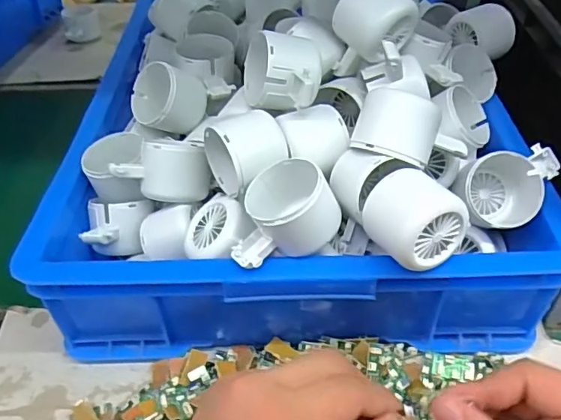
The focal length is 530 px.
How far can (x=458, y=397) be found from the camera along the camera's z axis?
0.27 m

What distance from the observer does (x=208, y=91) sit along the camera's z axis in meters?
0.50

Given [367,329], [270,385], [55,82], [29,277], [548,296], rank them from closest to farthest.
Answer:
[270,385], [29,277], [548,296], [367,329], [55,82]

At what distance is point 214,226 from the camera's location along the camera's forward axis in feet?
1.29

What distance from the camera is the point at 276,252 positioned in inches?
14.81

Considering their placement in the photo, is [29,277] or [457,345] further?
[457,345]

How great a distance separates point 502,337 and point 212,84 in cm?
34.8

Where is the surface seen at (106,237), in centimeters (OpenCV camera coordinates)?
(-14.2, 2.2, 43.2)

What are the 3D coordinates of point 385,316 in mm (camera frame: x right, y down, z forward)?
(94, 95, 471)

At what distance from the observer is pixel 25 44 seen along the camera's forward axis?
2.870 ft

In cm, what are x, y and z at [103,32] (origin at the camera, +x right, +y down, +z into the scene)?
(-31.1, -31.1, 92.6)

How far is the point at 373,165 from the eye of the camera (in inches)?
14.39

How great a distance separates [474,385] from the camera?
0.27 m

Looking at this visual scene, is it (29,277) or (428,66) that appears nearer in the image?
(29,277)

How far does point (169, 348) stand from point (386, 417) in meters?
0.23

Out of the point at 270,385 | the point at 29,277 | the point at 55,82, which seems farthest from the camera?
the point at 55,82

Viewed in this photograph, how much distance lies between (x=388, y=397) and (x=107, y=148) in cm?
32.9

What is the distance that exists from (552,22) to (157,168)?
425 millimetres

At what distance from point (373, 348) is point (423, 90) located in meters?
0.21

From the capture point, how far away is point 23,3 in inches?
34.09

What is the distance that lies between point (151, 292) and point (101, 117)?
21.8 cm

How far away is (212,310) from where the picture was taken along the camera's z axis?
45.3 cm

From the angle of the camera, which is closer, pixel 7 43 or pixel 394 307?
pixel 394 307
